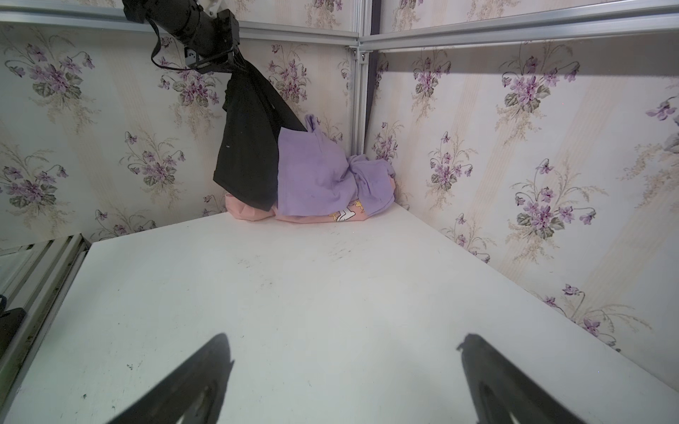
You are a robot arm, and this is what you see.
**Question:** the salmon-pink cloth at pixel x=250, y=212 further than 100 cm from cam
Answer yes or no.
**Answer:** No.

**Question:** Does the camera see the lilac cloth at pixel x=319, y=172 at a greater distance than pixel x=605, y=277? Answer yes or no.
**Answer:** Yes.

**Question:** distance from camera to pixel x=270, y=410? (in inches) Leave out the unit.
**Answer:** 10.7

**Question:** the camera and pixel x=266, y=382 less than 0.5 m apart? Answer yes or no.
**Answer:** Yes.

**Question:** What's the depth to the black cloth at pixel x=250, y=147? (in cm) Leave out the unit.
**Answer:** 51.5

